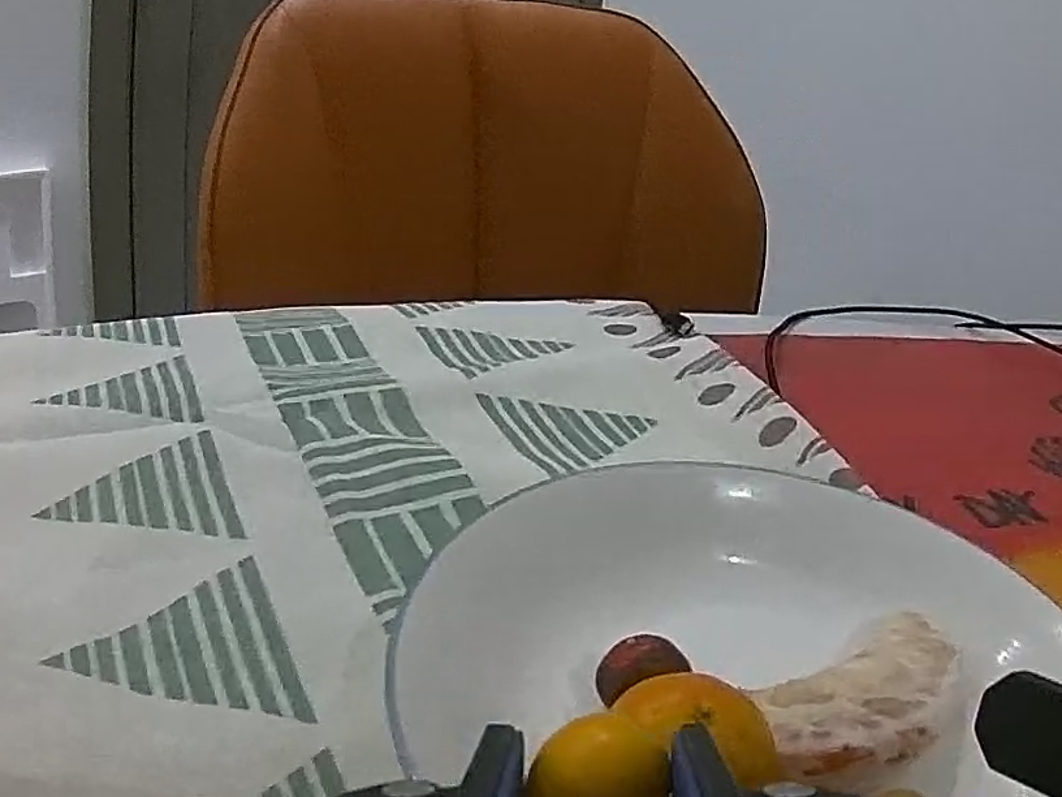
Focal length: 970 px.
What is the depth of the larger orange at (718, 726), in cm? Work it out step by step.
Real span: about 3.9 cm
Edges: (631, 686), (777, 754)
Span in the image = sqrt((777 - 631)^2 + (754 - 686)^2) = 161 px
Depth = focal length * real span / span in the image = 970 * 3.9 / 161 = 23.5 cm
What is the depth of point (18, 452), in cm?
32.3
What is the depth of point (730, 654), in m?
0.289
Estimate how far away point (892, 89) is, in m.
1.017
